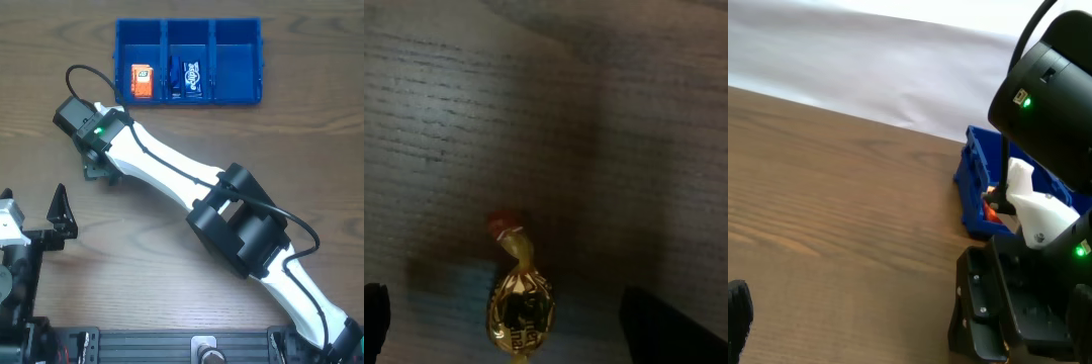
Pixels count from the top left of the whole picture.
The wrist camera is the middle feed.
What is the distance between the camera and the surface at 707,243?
about 0.109 metres
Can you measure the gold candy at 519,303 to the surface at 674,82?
about 0.078 metres
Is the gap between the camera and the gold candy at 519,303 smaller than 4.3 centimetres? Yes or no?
no
